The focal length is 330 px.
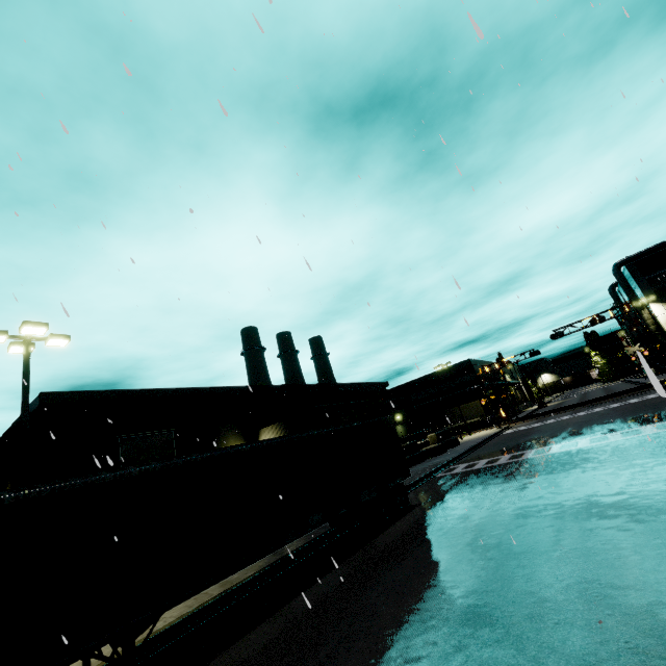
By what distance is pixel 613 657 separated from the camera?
404 cm

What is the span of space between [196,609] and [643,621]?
32.1 ft

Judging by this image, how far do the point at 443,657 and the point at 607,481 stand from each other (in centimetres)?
903

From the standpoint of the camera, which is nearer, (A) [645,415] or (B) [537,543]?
(B) [537,543]

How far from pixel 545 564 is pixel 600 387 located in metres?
92.8

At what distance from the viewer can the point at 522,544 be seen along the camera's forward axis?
307 inches

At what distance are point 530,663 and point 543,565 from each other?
284cm

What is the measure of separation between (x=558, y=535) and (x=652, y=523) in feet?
5.90

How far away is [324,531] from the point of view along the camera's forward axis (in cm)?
1389

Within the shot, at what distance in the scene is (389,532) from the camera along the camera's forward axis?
1198 centimetres

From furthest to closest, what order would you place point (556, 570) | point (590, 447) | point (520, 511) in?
point (590, 447)
point (520, 511)
point (556, 570)

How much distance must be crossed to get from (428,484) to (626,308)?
32.8 meters

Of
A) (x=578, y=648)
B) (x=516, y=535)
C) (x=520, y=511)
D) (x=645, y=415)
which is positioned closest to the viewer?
(x=578, y=648)

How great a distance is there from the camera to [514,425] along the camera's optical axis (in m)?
41.9

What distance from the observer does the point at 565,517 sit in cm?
864

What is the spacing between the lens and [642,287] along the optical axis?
42.9 meters

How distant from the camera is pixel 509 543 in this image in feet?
26.5

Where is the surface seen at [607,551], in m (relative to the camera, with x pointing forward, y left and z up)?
(6.45, -5.31, -4.22)

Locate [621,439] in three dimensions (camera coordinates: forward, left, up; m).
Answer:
(15.91, -13.80, -5.10)

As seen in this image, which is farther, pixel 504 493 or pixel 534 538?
pixel 504 493

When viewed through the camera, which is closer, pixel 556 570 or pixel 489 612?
pixel 489 612

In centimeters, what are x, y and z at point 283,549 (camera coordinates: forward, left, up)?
(1277, 189, -832)

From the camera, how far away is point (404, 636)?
566 centimetres
